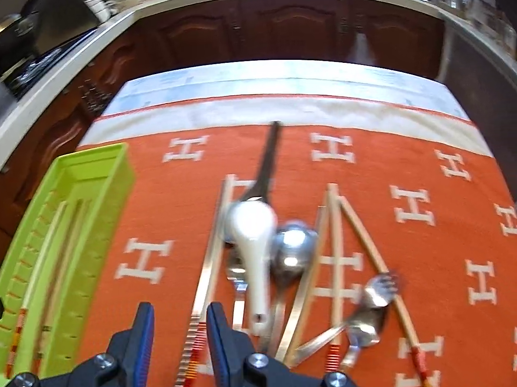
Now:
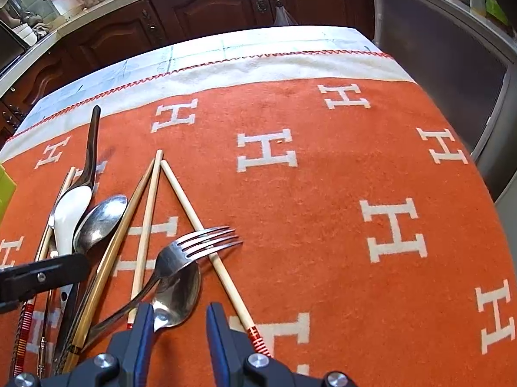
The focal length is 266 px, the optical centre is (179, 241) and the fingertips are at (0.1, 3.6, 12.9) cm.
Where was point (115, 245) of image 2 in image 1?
[312, 272]
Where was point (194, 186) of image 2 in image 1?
[369, 227]
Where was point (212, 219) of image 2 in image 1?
[388, 260]
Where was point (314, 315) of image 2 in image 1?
[444, 338]
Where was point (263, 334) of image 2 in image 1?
[420, 350]
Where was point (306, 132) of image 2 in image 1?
[435, 195]
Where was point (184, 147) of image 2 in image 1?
[351, 186]
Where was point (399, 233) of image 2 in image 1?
[484, 286]
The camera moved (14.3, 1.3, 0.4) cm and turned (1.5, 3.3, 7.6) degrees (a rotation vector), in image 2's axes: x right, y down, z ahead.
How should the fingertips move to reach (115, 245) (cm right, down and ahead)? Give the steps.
Match in image 1: (312, 272)
Lens distortion: too large to triangulate
Depth ≈ 18.8 cm
Right of the camera = (x - centre x) × depth / focal length = (115 - 179) × 18.8 / 266 = -4.5 cm
Down from the camera = (y - centre y) × depth / focal length = (245 - 241) × 18.8 / 266 = 0.3 cm
From the fingertips = (right, down, depth) - fingertips = (-4.5, 0.3, 18.8) - (0.1, 3.6, 12.9) = (-4.6, -3.3, 5.9) cm
If I closed now, would that point be between the fingertips? no
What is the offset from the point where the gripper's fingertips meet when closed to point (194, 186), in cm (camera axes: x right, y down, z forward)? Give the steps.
Match in image 1: (369, 227)
Lens distortion: too large to triangulate
Depth ≈ 19.7 cm
Right of the camera = (x - centre x) × depth / focal length = (194 - 179) × 19.7 / 266 = 1.1 cm
Down from the camera = (y - centre y) × depth / focal length = (186 - 241) × 19.7 / 266 = -4.1 cm
From the fingertips = (right, down, depth) - fingertips = (1.1, -4.1, 19.7) - (0.1, 3.6, 12.9) = (1.0, -7.7, 6.8) cm
If I closed now, would that point be between the fingertips? no
